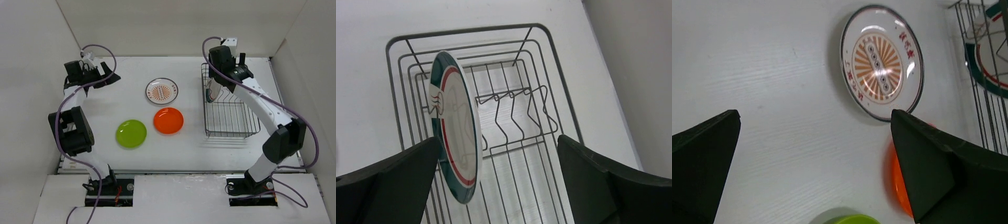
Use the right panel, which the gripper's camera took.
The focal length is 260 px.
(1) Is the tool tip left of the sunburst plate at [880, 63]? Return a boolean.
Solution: true
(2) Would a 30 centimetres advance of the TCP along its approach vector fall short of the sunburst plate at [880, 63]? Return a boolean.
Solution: false
